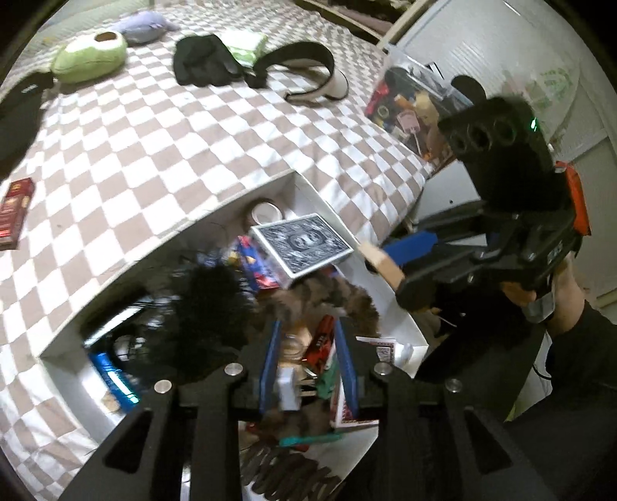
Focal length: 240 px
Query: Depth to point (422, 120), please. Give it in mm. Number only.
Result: 411
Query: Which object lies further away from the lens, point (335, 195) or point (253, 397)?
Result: point (335, 195)
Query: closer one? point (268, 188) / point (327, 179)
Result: point (268, 188)
